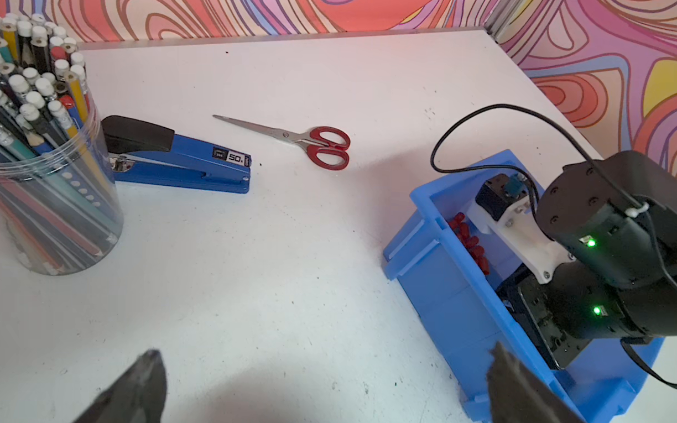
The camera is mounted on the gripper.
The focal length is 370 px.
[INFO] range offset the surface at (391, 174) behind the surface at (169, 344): 18 centimeters
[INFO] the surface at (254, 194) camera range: 42 centimeters
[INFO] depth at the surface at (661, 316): 28 centimeters
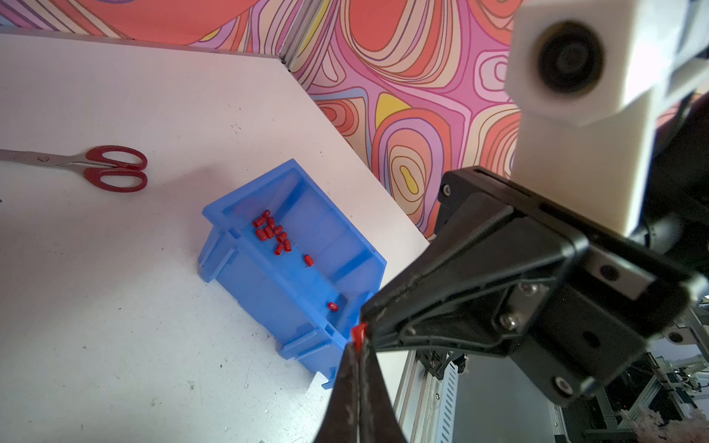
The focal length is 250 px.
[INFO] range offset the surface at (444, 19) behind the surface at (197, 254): 26 centimeters
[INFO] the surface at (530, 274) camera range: 10 centimeters
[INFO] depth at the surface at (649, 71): 7 centimeters
